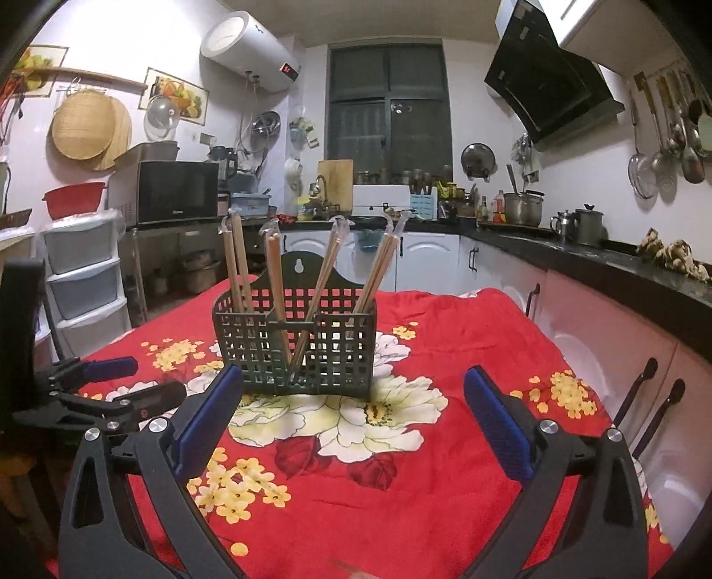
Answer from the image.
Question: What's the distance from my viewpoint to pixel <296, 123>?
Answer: 2.04 metres

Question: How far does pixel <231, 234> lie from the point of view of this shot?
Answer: 0.31 metres

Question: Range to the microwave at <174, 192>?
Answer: 0.90 metres

